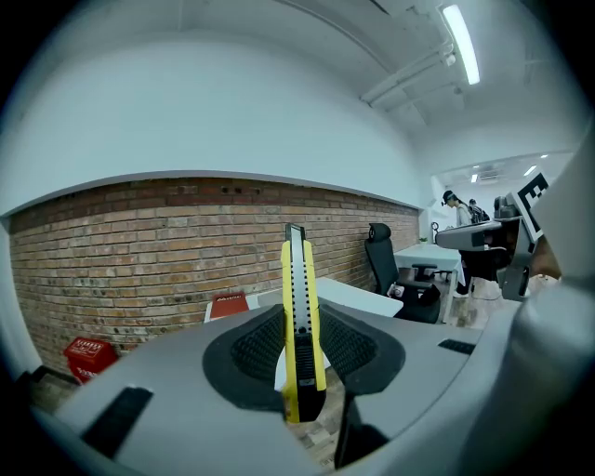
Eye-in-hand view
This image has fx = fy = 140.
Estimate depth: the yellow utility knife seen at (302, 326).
About 4.0 inches
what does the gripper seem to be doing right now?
It seems to be holding a long yellow and black tool upright between its fingers.
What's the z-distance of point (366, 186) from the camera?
About 43.5 inches
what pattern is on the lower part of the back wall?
Rows of exposed bricks
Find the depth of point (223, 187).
About 27.7 inches
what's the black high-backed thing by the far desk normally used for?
It's an office chair, used for sitting at a desk.
